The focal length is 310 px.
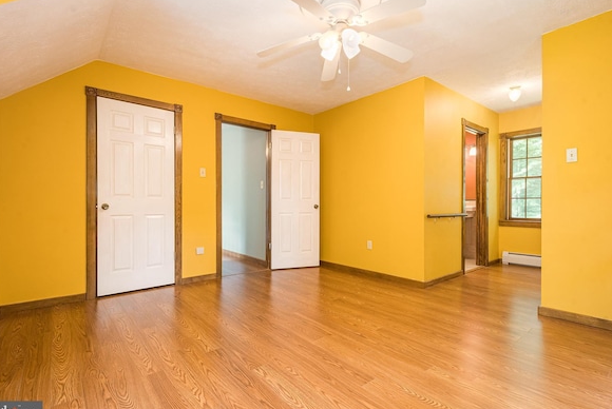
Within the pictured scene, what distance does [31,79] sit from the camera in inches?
104

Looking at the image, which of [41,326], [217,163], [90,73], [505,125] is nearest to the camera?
[41,326]

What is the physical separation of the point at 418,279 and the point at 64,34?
4000 millimetres

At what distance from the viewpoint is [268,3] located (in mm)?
2204

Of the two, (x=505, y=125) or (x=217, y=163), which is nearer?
(x=217, y=163)

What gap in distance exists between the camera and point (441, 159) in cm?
386

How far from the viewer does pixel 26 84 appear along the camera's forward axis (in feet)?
8.84

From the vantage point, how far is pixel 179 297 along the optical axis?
3188mm

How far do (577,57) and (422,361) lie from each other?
2.76 m

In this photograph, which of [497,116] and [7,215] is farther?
[497,116]

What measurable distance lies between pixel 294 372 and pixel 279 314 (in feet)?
3.09

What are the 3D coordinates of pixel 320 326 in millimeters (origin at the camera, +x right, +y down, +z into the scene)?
(115, 978, 2471)

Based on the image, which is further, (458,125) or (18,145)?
(458,125)

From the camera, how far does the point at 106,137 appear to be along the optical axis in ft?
10.4

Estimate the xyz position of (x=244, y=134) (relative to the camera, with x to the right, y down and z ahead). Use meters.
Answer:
(-1.05, -1.19, 5.17)

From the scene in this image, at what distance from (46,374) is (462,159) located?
469 cm

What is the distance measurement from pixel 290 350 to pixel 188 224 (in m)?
2.28

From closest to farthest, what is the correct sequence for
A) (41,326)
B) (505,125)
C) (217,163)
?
(41,326)
(217,163)
(505,125)

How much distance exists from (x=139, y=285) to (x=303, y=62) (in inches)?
118

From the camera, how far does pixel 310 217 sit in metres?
4.75

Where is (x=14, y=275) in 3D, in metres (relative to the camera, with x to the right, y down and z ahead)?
(-2.61, 0.63, 2.75)

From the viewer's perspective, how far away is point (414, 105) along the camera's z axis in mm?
3643

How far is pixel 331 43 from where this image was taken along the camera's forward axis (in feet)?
6.85
